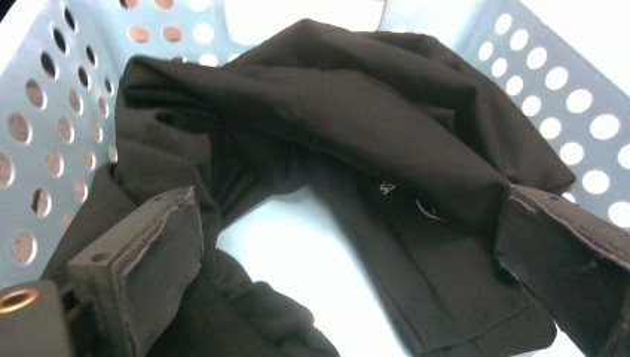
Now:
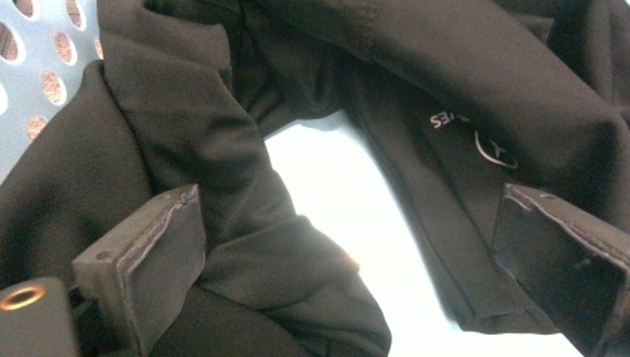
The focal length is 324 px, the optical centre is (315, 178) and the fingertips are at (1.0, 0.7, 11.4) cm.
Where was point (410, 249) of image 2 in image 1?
[369, 295]
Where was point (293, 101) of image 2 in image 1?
[267, 182]
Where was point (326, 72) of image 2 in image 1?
[291, 159]
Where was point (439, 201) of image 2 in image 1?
[389, 251]
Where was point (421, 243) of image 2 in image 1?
[377, 289]
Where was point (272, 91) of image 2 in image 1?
[249, 175]
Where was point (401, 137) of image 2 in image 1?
[355, 204]
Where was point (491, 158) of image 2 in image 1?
[430, 215]
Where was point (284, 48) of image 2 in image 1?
[256, 145]
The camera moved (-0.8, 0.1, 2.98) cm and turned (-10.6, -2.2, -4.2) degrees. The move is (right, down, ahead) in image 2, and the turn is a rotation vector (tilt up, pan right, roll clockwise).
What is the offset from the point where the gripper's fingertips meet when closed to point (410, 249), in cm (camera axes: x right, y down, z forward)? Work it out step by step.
Match in image 1: (369, 295)
Lens distortion: small
Corrected for the turn = (369, 295) rotated by (10.6, 2.2, 4.2) degrees = (373, 235)
Parallax in x = 373 − 410 = -37 px
Pixels from centre = 373 − 315 = 58 px
Depth = (focal length × move right − pixels from centre × move ahead) ÷ parallax = (324 × (-0.8) − 58 × 2.98) ÷ (-37) = (-259.2 − 172.84) ÷ (-37) = -432.04 ÷ (-37) = 11.7 cm
Right of the camera = (x − centre x) × depth ÷ focal length = (410 − 315) × 11.7 ÷ 324 = 3.4 cm
Down from the camera = (y − centre y) × depth ÷ focal length = (249 − 178) × 11.7 ÷ 324 = 2.6 cm
From the fingertips = (right, down, depth) − fingertips = (3.4, 2.6, 11.7) − (1.0, 0.7, 11.4) = (2.4, 1.9, 0.3) cm
Would the fingertips close on that exact spot? no
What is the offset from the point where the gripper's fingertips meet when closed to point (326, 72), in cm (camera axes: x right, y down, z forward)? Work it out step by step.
Match in image 1: (291, 159)
Lens distortion: small
Corrected for the turn = (291, 159) rotated by (10.6, 2.2, 4.2) degrees = (307, 96)
Parallax in y = 96 − 72 = 24 px
Pixels from centre = 96 − 178 = -82 px
Depth = (focal length × move down − pixels from centre × move ahead) ÷ parallax = (324 × 0.1 − (-82) × 2.98) ÷ 24 = (32.4 − (-244.36)) ÷ 24 = 276.76 ÷ 24 = 11.5 cm
Right of the camera = (x − centre x) × depth ÷ focal length = (326 − 315) × 11.5 ÷ 324 = 0.4 cm
Down from the camera = (y − centre y) × depth ÷ focal length = (72 − 178) × 11.5 ÷ 324 = -3.8 cm
From the fingertips = (right, down, depth) − fingertips = (0.4, -3.8, 11.5) − (1.0, 0.7, 11.4) = (-0.6, -4.5, 0.1) cm
Would the fingertips close on that exact spot? no
